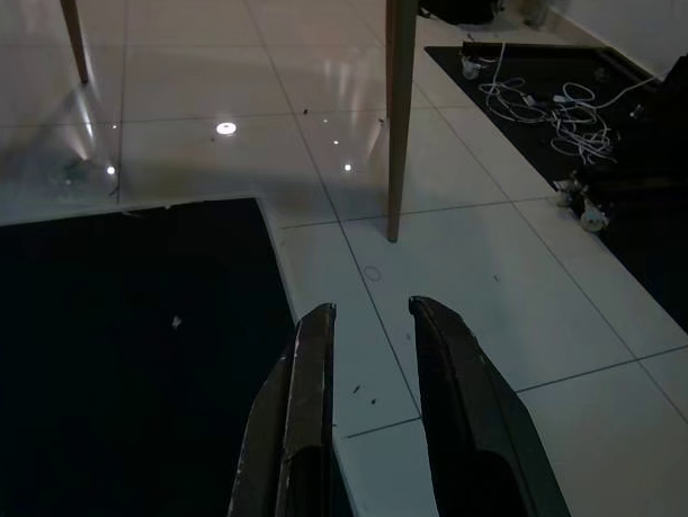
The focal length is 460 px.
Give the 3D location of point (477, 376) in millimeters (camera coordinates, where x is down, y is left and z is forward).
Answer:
(20, -23, 80)

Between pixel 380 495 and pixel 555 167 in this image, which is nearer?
pixel 380 495

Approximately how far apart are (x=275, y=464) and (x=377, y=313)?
951 millimetres

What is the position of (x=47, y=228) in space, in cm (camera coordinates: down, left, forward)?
(-7.0, 67.9, 104.1)

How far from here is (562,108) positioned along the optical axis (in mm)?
1743

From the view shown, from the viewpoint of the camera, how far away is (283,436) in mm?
70

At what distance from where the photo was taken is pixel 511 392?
0.08 m

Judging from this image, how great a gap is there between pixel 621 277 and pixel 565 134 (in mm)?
662

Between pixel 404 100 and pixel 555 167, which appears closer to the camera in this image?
pixel 404 100

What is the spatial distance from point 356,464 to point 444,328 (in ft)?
2.56

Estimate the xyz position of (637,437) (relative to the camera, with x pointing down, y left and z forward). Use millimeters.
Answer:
(342, -563, 891)

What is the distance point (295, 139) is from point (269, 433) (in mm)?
1417

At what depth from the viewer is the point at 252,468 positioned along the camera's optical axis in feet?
0.22

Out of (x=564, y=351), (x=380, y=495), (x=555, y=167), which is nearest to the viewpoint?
(x=380, y=495)

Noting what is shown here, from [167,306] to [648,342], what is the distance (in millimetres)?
1057

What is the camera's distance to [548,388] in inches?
36.99

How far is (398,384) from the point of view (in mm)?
907

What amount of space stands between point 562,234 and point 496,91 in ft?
2.57

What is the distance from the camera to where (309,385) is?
79mm

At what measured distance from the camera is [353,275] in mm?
1075

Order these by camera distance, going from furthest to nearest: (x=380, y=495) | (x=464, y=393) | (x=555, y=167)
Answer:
(x=555, y=167) > (x=380, y=495) > (x=464, y=393)

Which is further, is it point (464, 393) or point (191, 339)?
point (191, 339)

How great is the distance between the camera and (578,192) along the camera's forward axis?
1.29 metres
